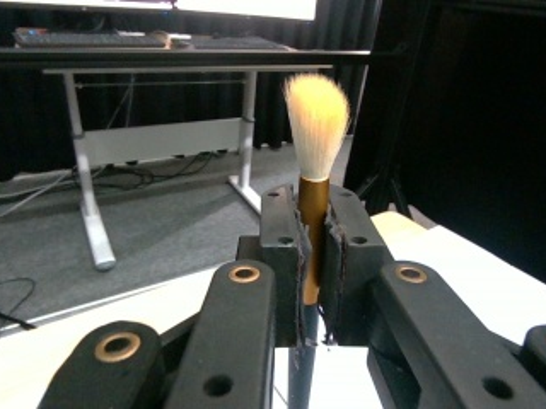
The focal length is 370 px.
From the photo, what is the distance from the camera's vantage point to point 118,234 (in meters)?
1.57

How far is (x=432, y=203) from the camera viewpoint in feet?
4.80

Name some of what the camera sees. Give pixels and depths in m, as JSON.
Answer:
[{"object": "brush", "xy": [316, 154], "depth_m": 0.090}]

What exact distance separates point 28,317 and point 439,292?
1.41m

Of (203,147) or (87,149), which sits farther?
(203,147)

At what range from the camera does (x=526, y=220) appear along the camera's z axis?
45.07 inches

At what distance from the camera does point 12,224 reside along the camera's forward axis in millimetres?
1566

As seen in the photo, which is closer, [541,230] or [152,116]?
[541,230]

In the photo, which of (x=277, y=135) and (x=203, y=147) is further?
(x=277, y=135)

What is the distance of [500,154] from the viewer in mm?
1186

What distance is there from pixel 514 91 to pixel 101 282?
1509mm

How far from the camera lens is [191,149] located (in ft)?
5.69

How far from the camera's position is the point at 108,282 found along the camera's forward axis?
1.33m

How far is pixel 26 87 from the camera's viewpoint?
167.9 cm

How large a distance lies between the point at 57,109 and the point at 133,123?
0.37 meters

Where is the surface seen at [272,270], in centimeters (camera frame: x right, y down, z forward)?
(0.0, 1.3, 7.4)

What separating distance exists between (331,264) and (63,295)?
55.66 inches

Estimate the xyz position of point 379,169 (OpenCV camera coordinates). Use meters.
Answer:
(0.454, -0.149, 1.577)
